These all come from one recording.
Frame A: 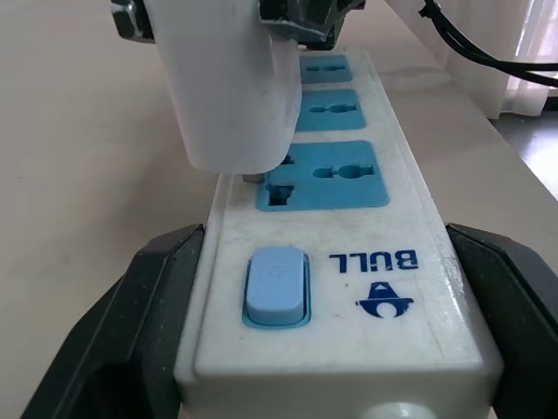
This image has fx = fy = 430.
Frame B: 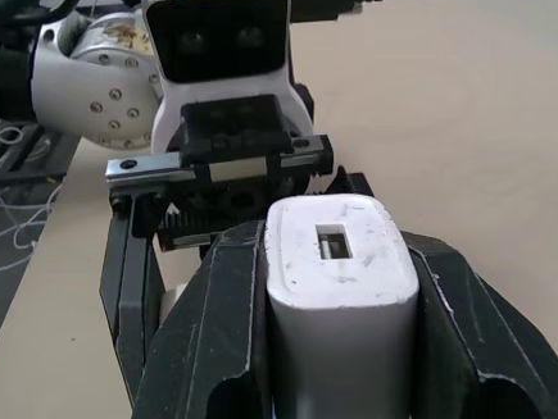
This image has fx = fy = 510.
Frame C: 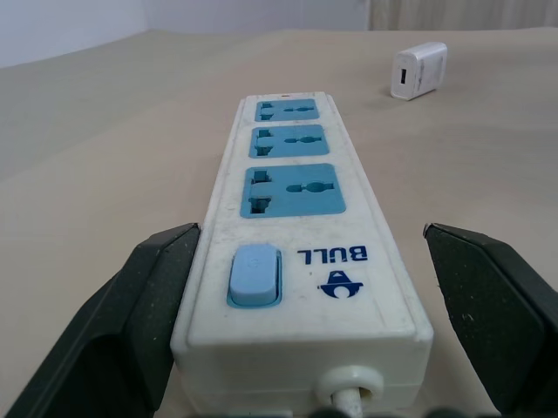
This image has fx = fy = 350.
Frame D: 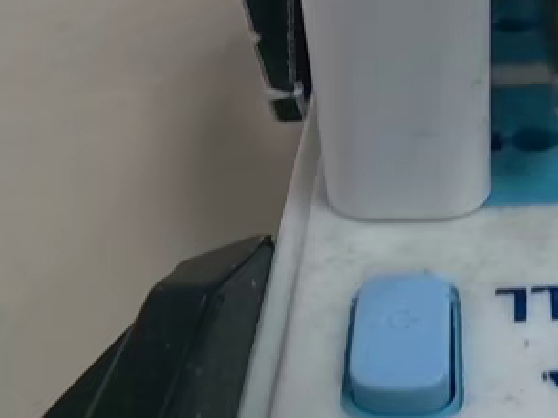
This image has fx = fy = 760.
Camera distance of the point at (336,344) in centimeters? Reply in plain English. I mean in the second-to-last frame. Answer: From where the picture was taken, the point at (336,344) is about 6.7 cm away.
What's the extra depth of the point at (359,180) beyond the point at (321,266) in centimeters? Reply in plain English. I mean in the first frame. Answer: The camera's distance to the point at (359,180) is greater than its distance to the point at (321,266) by 2.6 cm.
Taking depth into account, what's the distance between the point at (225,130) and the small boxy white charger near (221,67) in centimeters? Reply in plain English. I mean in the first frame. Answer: The real-world distance between the point at (225,130) and the small boxy white charger near (221,67) is approximately 1.5 cm.
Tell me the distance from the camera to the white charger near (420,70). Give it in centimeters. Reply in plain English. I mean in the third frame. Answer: The range from the camera to the white charger near (420,70) is 27.5 cm.
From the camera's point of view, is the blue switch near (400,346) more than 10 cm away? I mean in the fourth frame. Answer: No.
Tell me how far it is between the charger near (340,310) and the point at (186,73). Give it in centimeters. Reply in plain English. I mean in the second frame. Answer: distance from the charger near (340,310) to the point at (186,73) is roughly 12.6 cm
